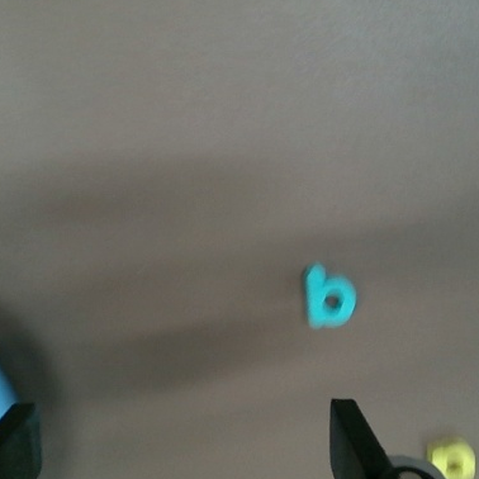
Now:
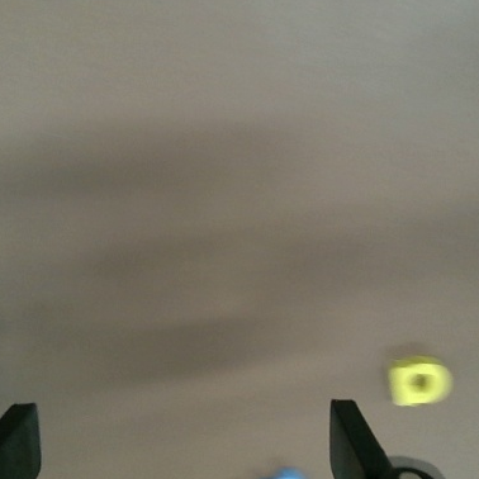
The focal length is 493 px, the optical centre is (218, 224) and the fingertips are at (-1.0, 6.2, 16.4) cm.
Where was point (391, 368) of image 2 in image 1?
[430, 447]
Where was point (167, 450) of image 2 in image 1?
out of view
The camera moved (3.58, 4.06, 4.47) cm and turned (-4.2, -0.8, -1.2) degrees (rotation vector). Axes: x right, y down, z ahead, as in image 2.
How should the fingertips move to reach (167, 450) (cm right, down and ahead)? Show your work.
Match in image 1: out of view, so can't triangulate
Estimated depth ≈ 27.1 cm
Right of the camera = (x - centre x) × depth / focal length = (167 - 218) × 27.1 / 493 = -2.8 cm
Down from the camera = (y - centre y) × depth / focal length = (450 - 224) × 27.1 / 493 = 12.4 cm
From the fingertips = (right, down, depth) - fingertips = (-2.8, 12.4, 27.1) - (-1.0, 6.2, 16.4) = (-1.8, 6.2, 10.7) cm
Between the fingers? no
